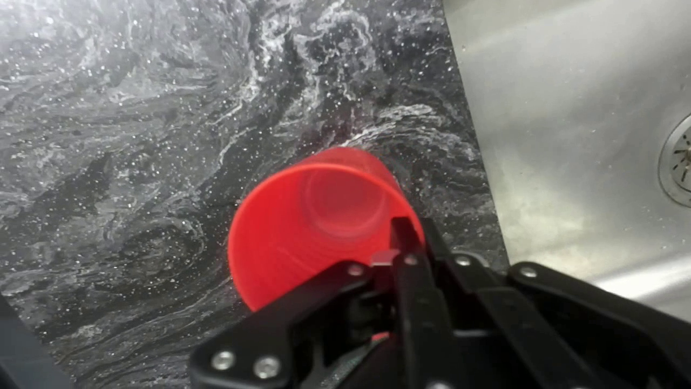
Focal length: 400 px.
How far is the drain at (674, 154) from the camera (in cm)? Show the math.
True size ≈ 7.8 cm
Endpoints: (674, 128), (674, 200)
Size in pixels = 200 - 128 = 72 px
Depth = focal length · true size / size in pixels = 400 · 7.8 / 72 = 43.3 cm
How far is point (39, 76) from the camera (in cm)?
24.8
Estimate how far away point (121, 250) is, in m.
0.291
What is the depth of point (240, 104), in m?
0.253
